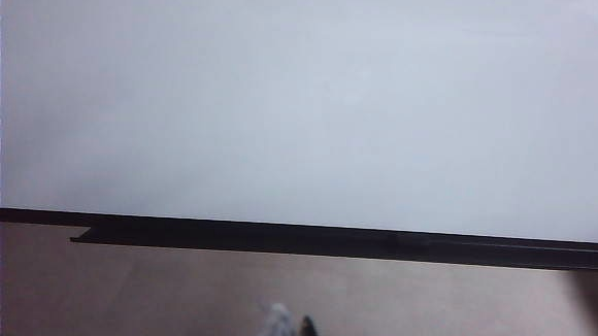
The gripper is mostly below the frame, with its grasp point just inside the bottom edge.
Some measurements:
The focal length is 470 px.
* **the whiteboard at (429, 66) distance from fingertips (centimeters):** 31.0
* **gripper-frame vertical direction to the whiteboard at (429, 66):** down
